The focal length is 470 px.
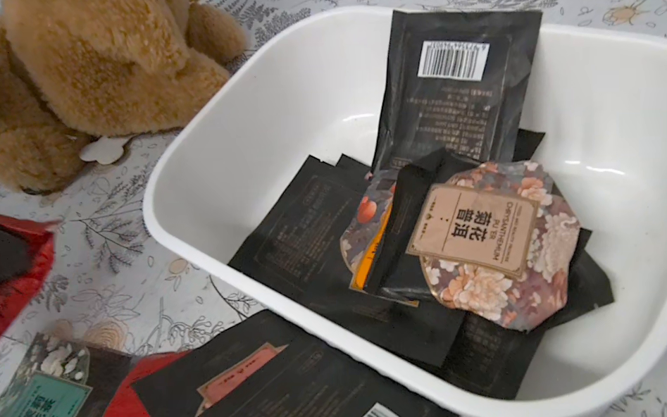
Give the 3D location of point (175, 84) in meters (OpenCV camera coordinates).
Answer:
(-0.105, -0.076, 0.368)

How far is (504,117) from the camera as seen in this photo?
220 millimetres

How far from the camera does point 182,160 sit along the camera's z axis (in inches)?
10.60

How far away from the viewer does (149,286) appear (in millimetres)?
313

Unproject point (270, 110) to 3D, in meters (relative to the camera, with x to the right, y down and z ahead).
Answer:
(-0.034, -0.051, 0.302)

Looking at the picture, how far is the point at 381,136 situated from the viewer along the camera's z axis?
0.261 m

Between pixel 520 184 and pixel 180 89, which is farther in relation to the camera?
pixel 180 89

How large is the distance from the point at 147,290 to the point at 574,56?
26.8 centimetres

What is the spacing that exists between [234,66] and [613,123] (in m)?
0.320

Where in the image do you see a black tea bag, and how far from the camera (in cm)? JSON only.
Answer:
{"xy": [460, 80], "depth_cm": 23.5}

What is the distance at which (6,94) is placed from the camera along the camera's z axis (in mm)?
385

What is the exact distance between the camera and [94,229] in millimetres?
375

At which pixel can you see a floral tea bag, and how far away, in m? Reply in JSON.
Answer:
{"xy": [494, 241], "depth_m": 0.190}

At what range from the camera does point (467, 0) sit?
1.228 ft

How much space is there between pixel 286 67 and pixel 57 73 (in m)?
0.174

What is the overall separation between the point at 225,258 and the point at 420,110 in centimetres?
13.0

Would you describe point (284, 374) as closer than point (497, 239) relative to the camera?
No

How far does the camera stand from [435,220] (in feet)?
0.681

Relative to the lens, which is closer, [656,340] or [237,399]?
[656,340]
